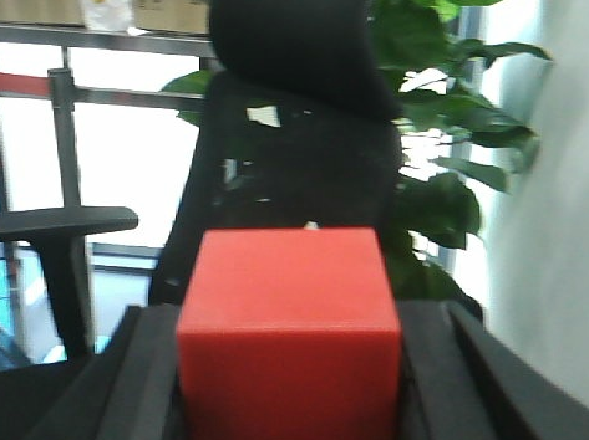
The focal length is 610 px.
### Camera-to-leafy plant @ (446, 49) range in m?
1.098 m

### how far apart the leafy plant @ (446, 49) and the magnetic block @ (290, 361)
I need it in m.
1.100 m

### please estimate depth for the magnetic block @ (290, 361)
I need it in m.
0.085 m

